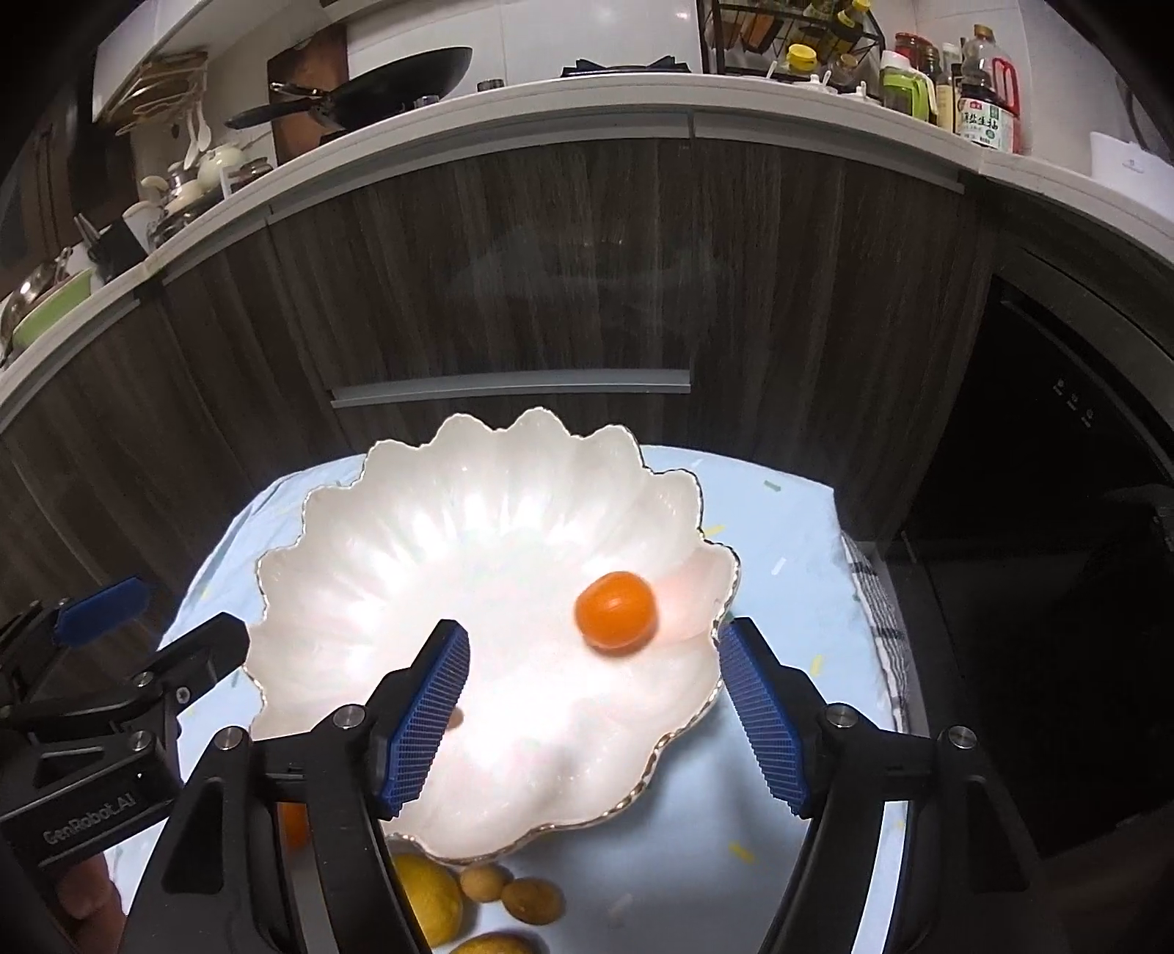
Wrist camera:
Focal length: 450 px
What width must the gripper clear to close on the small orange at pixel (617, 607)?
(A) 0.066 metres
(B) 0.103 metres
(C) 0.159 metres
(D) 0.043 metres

D

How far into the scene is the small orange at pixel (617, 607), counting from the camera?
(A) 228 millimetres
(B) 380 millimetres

A

